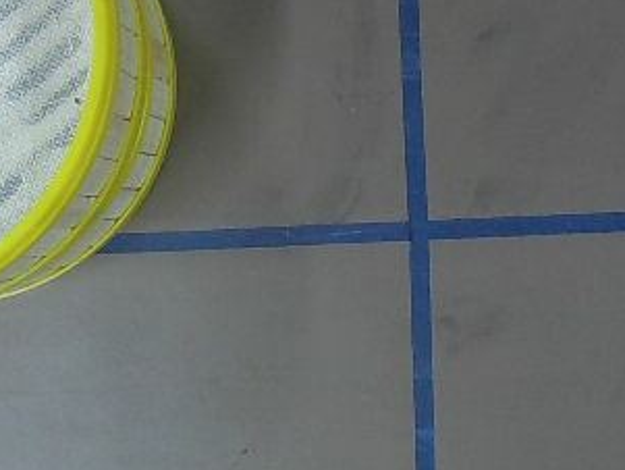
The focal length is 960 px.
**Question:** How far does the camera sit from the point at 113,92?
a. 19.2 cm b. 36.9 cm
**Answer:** b.

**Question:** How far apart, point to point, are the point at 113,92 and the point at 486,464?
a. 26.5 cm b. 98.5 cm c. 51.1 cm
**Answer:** a.

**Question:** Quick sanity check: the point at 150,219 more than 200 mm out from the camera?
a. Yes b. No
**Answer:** a.

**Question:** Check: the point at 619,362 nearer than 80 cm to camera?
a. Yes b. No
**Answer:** a.

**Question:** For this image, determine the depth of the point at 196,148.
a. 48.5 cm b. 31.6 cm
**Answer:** a.

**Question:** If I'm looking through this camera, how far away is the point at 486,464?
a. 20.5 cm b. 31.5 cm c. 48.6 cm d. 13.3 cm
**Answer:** c.

